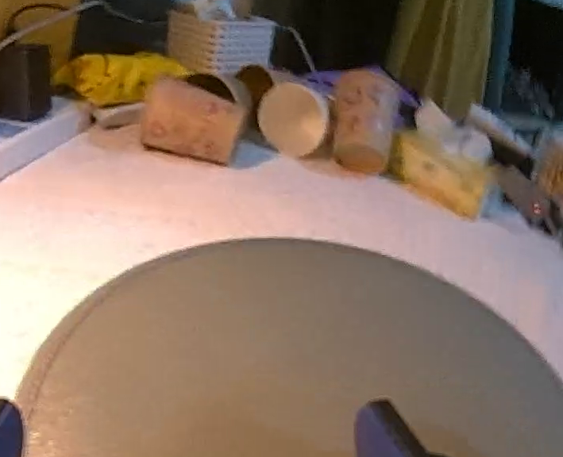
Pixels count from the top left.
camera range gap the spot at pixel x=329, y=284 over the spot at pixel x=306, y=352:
59 millimetres.
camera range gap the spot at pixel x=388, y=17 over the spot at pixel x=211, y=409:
929 millimetres.
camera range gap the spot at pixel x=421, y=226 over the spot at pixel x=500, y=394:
169 millimetres.
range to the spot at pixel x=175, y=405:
197 millimetres.
